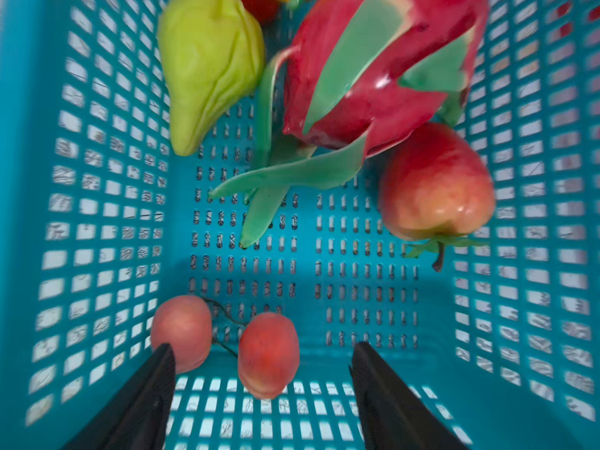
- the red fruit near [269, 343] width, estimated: 3.6 centimeters
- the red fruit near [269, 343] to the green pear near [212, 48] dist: 15.3 centimeters
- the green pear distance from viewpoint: 13.8 centimeters
